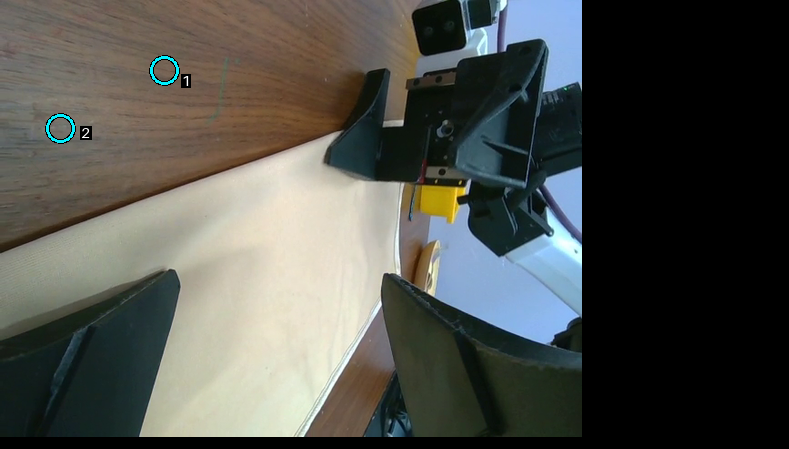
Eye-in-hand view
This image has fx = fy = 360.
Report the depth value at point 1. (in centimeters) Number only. 13.8
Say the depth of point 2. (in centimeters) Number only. 10.8
